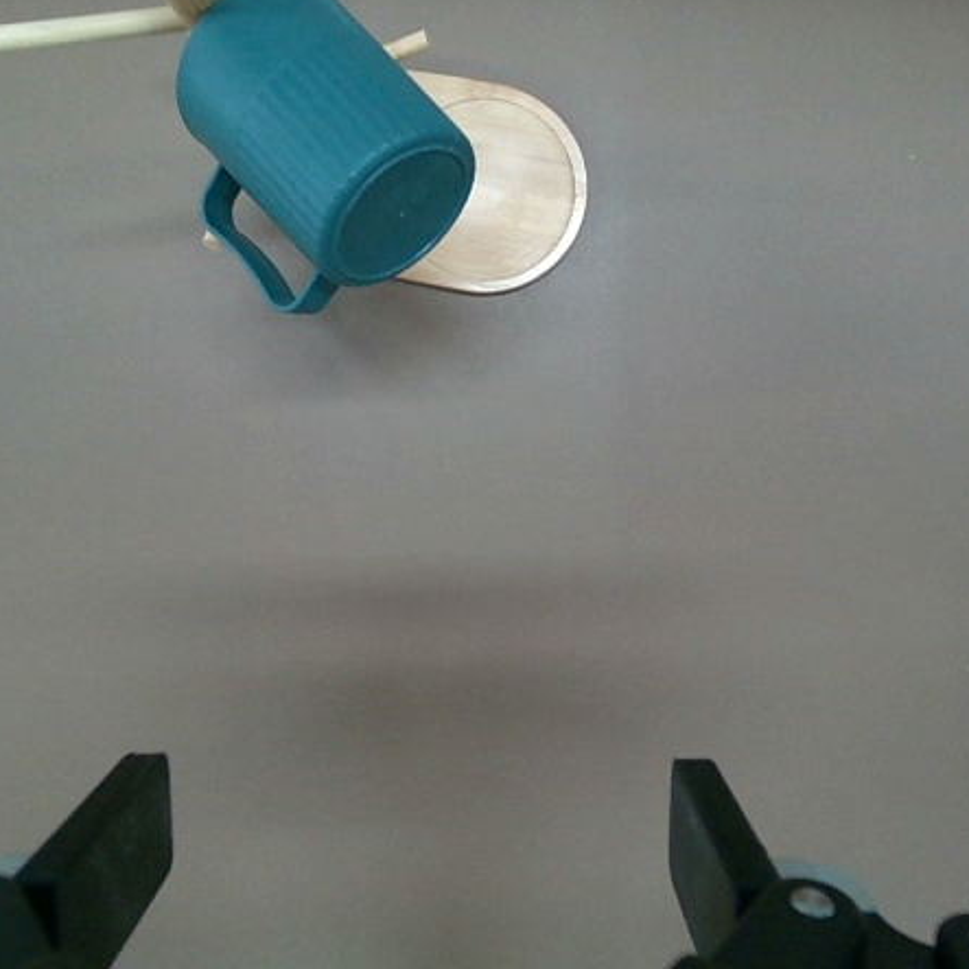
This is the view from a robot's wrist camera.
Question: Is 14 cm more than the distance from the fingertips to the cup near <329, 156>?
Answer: no

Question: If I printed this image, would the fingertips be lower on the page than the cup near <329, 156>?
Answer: yes

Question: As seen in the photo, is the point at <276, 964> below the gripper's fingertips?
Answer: yes

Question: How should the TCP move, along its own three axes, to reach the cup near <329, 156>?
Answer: left: 4.2 cm, then up: 15.5 cm, then forward: 15.0 cm

